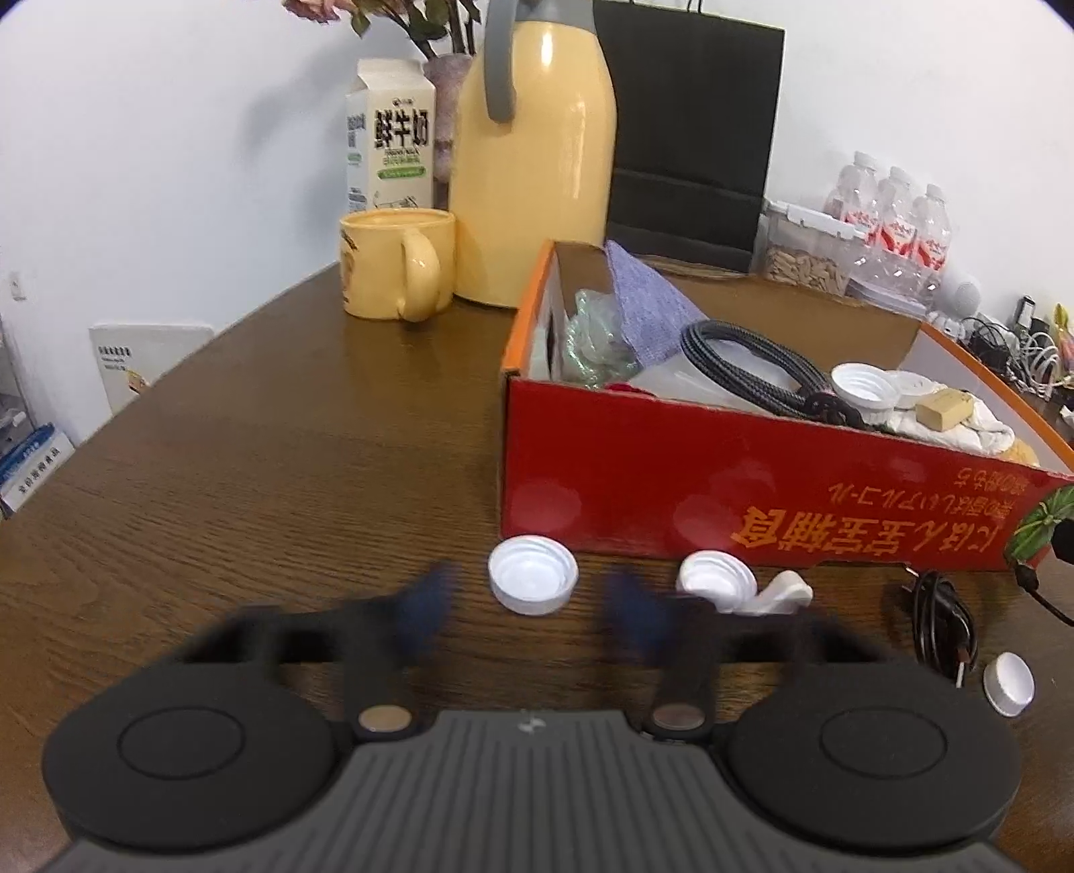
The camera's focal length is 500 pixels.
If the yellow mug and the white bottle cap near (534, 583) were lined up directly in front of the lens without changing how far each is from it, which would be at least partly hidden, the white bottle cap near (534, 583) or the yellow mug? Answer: the yellow mug
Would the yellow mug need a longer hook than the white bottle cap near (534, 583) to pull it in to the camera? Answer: yes
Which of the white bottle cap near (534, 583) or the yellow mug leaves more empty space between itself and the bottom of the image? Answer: the yellow mug
